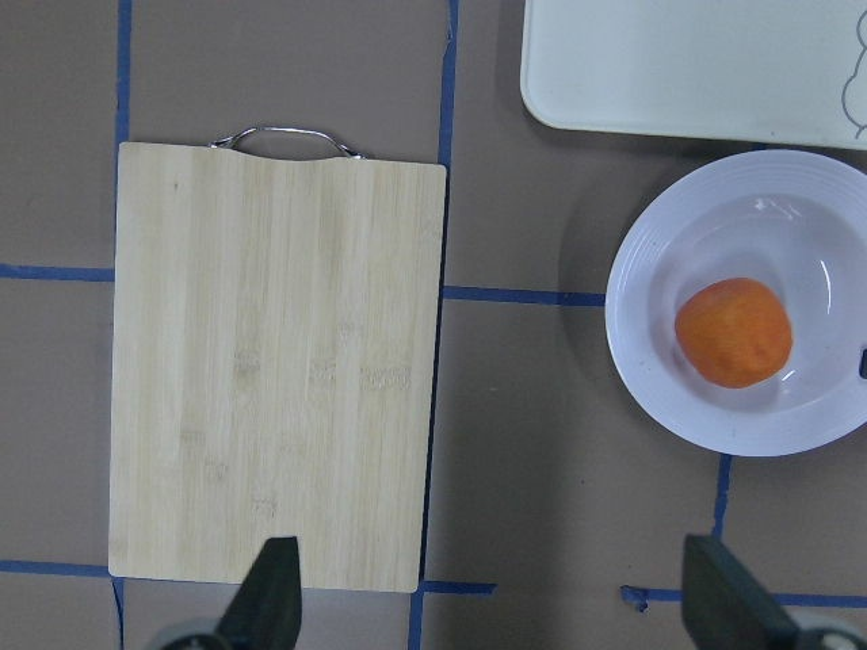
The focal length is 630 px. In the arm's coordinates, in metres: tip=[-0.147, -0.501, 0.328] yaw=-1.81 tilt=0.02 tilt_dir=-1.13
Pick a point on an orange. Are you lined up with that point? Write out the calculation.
Orange: pixel (733, 328)
Spot straight below the gripper: (445, 363)
Offset right in the image ~ 0.207 m
Offset up in the image ~ 0.029 m
Image right, in the arm's axes = (cos(yaw), sin(yaw)) = (cos(-1.81), sin(-1.81)) = (-0.237, -0.972)
Image up, in the arm's axes = (-sin(yaw), cos(yaw)) = (0.972, -0.237)
Move = offset right * image right + offset up * image up = 0.207 * (-0.237, -0.972) + 0.029 * (0.972, -0.237) = (-0.021, -0.208) m
Goal = tip + move = (-0.147, -0.501) + (-0.021, -0.208) = (-0.168, -0.709) m
Length of the move = sqrt((-0.021)**2 + (-0.208)**2) = 0.209 m
Lined up (within 0.02 m)? 0.209 >= 0.02, so no
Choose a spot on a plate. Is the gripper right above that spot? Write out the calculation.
Plate: pixel (775, 217)
Spot straight below the gripper: (445, 363)
Offset right in the image ~ 0.247 m
Offset up in the image ~ 0.110 m
Image right, in the arm's axes = (cos(yaw), sin(yaw)) = (cos(-1.81), sin(-1.81)) = (-0.237, -0.972)
Image up, in the arm's axes = (-sin(yaw), cos(yaw)) = (0.972, -0.237)
Move = offset right * image right + offset up * image up = 0.247 * (-0.237, -0.972) + 0.110 * (0.972, -0.237) = (0.048, -0.266) m
Goal = tip + move = (-0.147, -0.501) + (0.048, -0.266) = (-0.099, -0.767) m
Length of the move = sqrt(0.048**2 + (-0.266)**2) = 0.270 m
Lined up (within 0.02 m)? 0.270 >= 0.02, so no
